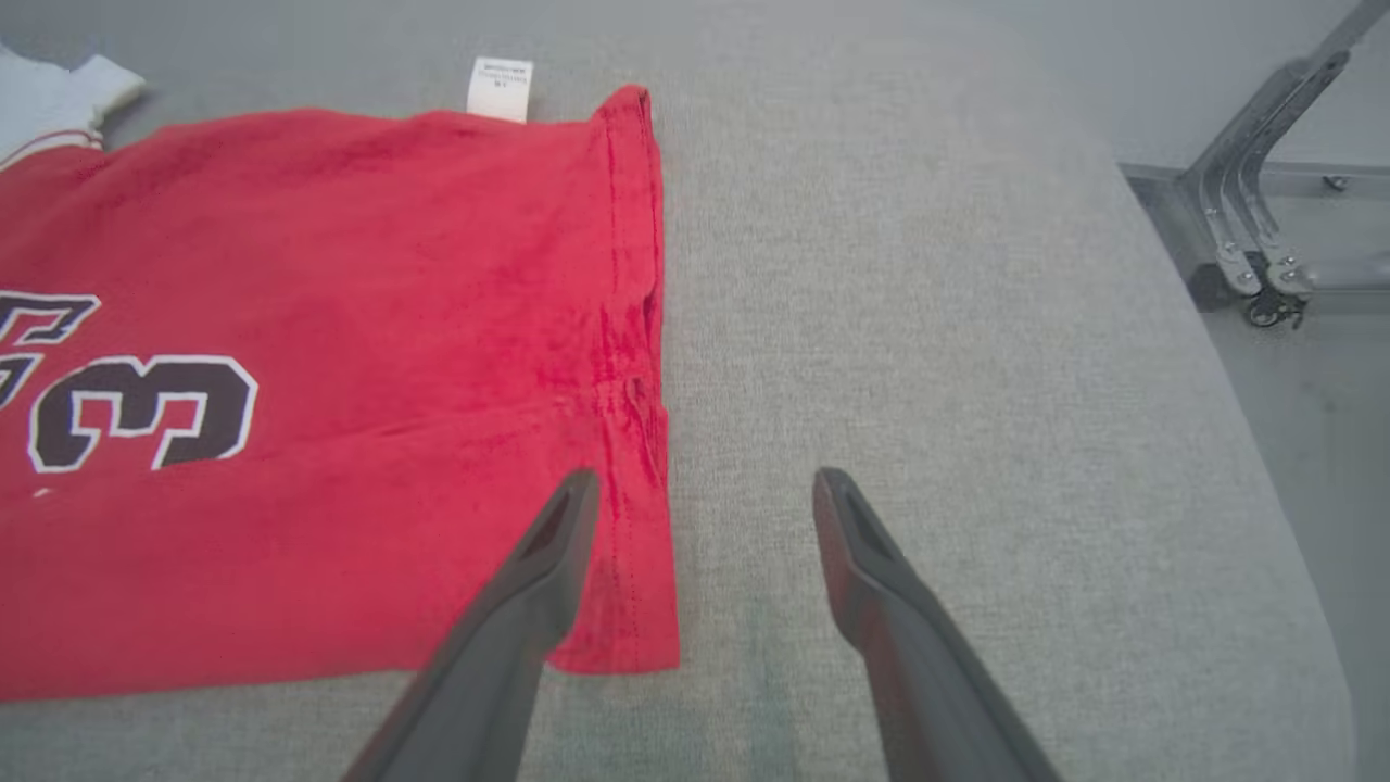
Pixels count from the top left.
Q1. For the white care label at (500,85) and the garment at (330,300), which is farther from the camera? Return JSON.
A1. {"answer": "white care label"}

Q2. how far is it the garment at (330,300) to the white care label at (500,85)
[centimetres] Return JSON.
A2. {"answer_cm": 12.1}

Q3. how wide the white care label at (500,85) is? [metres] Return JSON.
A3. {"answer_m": 0.026}

